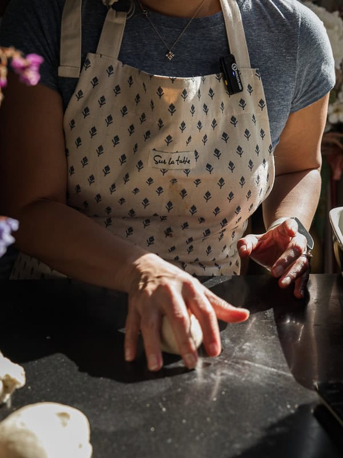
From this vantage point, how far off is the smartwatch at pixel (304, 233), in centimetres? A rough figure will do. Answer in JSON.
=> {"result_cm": 123}
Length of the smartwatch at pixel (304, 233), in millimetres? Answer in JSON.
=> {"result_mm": 48}
